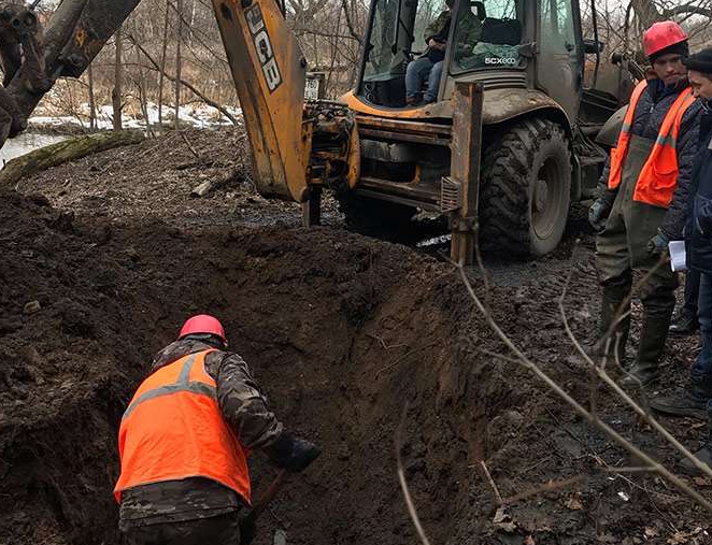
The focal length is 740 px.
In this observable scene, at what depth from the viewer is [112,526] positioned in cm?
420

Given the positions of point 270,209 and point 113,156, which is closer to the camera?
point 270,209

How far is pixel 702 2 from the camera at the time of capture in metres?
13.9

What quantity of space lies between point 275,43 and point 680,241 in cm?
385

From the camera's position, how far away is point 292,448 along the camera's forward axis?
361 cm

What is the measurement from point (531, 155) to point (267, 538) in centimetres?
402

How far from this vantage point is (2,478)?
3.73 metres

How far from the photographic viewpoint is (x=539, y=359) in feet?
15.9

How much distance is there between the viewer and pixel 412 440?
16.3 feet

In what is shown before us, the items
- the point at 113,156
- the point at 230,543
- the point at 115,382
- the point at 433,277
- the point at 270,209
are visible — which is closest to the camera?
the point at 230,543

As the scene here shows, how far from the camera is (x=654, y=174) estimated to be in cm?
432

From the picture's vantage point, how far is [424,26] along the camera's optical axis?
7.35 metres

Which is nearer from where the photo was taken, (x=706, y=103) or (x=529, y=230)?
(x=706, y=103)

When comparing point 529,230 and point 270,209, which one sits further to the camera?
point 270,209

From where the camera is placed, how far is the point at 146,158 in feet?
39.8

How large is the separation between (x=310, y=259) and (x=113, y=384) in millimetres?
2421

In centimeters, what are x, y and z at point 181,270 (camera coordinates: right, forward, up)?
(-157, 665, 2)

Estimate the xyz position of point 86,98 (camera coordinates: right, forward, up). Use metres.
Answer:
(-7.51, 20.64, 4.86)

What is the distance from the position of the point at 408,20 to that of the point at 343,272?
110 inches

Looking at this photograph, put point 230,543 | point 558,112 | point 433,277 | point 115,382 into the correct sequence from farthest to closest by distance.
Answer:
1. point 558,112
2. point 433,277
3. point 115,382
4. point 230,543

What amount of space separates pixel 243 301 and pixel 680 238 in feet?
12.4

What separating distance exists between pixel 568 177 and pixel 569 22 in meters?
1.59

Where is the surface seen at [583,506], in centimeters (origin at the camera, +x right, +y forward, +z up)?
(106, 346, -110)
